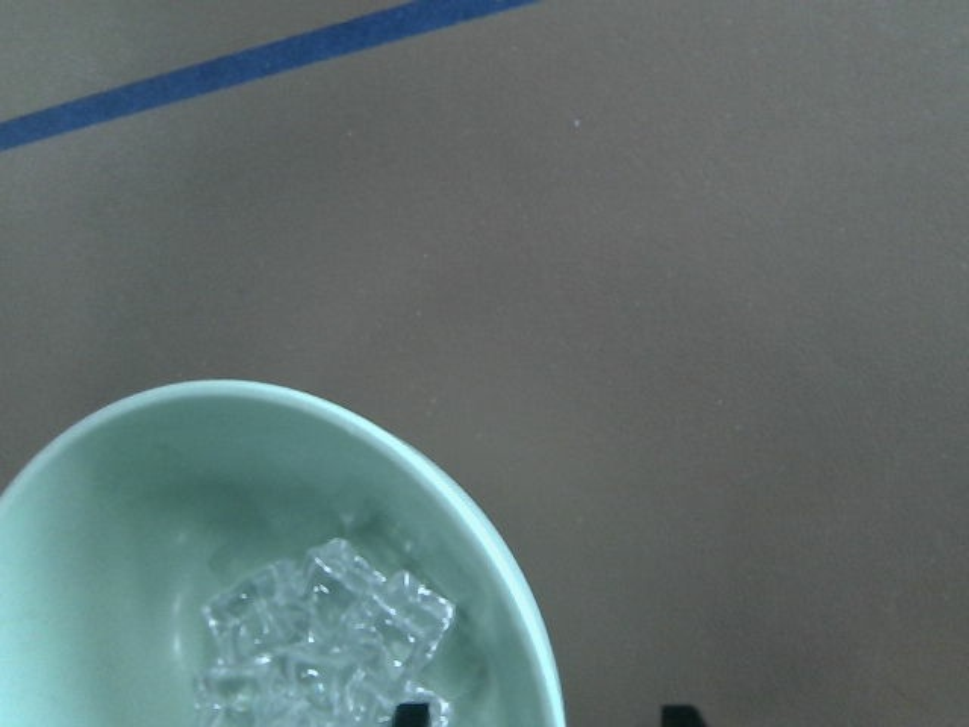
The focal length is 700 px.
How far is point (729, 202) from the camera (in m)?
0.172
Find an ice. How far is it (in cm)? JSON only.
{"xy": [327, 642], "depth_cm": 18.2}
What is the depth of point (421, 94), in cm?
19.6
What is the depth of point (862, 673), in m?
0.156
